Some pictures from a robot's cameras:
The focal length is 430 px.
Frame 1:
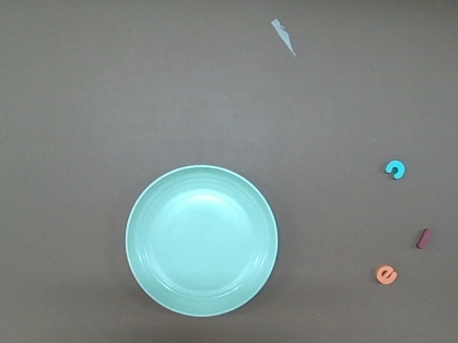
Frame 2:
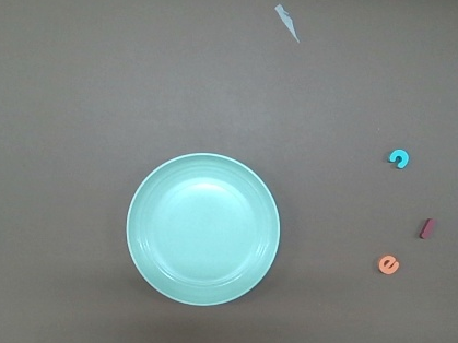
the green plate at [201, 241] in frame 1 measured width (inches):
7.8
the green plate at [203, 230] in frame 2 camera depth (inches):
22.1
